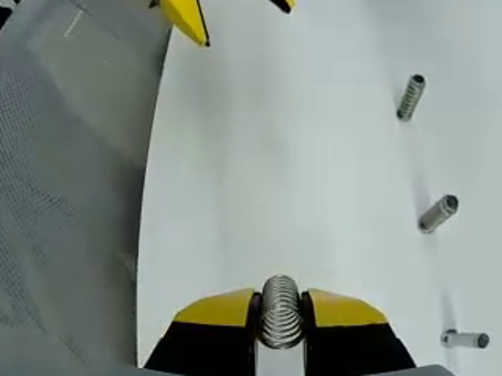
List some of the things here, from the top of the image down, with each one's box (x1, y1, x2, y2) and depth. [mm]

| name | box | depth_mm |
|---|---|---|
| metal cylinder | [397, 74, 425, 121] | 275 |
| metal cylinder | [419, 194, 460, 234] | 215 |
| metal cylinder | [441, 329, 489, 349] | 204 |

